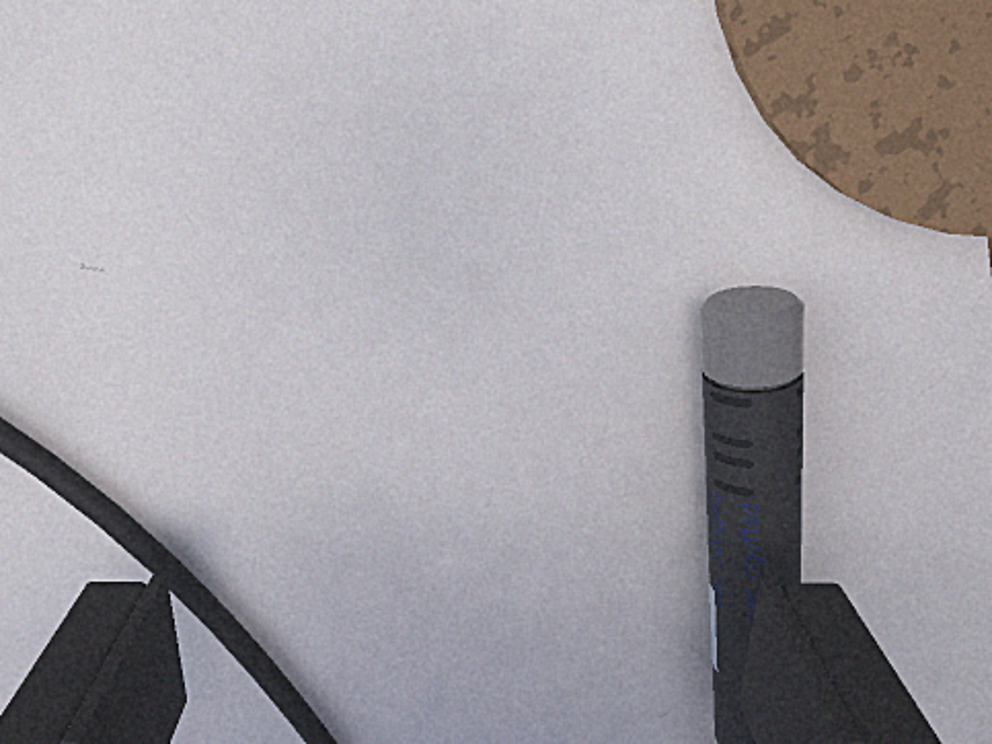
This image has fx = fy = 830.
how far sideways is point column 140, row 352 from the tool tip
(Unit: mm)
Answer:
52 to the left
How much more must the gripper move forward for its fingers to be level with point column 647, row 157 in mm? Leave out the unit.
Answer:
28
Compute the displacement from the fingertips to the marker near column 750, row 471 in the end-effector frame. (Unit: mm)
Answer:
44 to the right, then 21 up, then 13 forward
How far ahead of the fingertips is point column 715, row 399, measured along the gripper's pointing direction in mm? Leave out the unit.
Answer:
17
